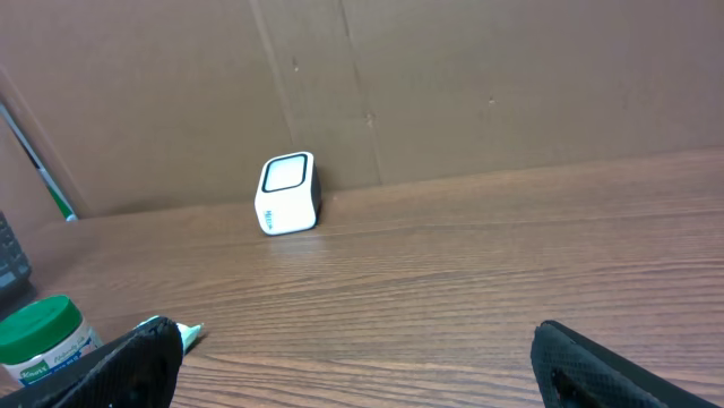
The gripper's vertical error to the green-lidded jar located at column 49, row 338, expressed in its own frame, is 18 centimeters down.
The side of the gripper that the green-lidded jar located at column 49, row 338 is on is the left.
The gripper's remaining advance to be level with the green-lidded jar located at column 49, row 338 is 17 centimeters.
